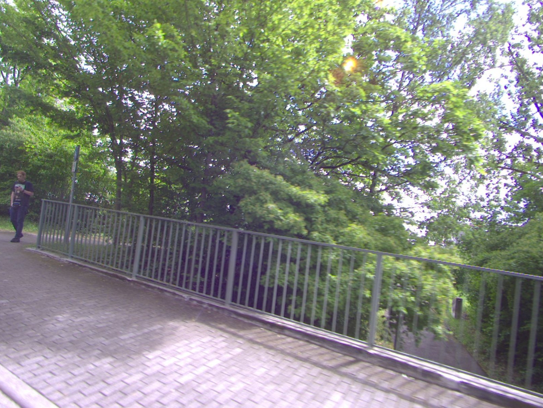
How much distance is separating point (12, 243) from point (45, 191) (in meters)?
6.03

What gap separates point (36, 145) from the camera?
12.6 meters

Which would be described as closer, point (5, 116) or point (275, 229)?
point (275, 229)

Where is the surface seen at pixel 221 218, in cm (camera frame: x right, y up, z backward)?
(-112, -31, -744)

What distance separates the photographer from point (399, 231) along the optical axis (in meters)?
5.77

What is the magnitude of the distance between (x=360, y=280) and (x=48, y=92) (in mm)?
7703

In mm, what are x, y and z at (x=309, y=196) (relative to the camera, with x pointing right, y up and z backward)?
(560, 103, -5035)

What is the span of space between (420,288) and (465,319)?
15.8m

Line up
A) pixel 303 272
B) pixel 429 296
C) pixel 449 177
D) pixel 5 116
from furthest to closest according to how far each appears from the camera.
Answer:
pixel 5 116 → pixel 449 177 → pixel 303 272 → pixel 429 296

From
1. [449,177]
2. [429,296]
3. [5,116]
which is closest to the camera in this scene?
[429,296]

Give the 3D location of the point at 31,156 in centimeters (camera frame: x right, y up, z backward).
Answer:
(-924, 178, -1248)

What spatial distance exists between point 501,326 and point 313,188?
437 inches

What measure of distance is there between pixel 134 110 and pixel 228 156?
210 centimetres

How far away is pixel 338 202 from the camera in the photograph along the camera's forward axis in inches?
244

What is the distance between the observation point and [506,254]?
11949 millimetres

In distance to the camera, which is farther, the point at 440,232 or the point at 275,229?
the point at 440,232

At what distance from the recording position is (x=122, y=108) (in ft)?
21.8

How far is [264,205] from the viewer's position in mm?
5039

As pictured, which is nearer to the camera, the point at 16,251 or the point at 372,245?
the point at 372,245

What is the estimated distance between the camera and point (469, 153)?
21.5 ft

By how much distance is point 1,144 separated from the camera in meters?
12.2

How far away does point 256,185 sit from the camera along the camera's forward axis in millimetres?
5060

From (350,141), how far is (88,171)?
426 inches
